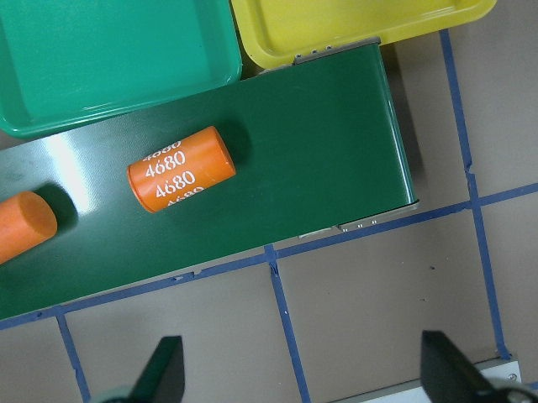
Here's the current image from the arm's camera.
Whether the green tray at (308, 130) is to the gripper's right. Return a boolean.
True
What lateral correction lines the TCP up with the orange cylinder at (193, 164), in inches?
Just about 3.0 in to the left.
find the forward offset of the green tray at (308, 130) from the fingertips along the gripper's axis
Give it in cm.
About 20.4 cm along the axis.
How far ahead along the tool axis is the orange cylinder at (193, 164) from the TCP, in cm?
Approximately 17.0 cm.
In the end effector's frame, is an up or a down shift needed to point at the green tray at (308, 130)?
Move up.
